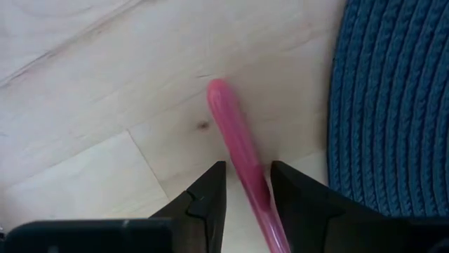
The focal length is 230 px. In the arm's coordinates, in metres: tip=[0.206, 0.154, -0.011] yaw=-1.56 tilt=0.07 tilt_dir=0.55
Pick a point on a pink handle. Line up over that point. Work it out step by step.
Pink handle: pixel (238, 143)
Going straight down, the gripper lands at: (247, 168)
Error right in the image ≈ -0.004 m
Error up in the image ≈ 0.014 m
Image right, in the arm's axes = (cos(yaw), sin(yaw)) = (cos(-1.56), sin(-1.56)) = (0.011, -1.000)
Image up, in the arm's axes = (-sin(yaw), cos(yaw)) = (1.000, 0.011)
Move = error right × image right + error up × image up = -0.004 × (0.011, -1.000) + 0.014 × (1.000, 0.011) = (0.014, 0.004) m
New position = tip + move = (0.206, 0.154) + (0.014, 0.004) = (0.220, 0.158) m
Length of the move = √(0.014² + 0.004²) = 0.015 m
Lined up to begin with (within 0.02 m)? 0.015 < 0.02, so yes
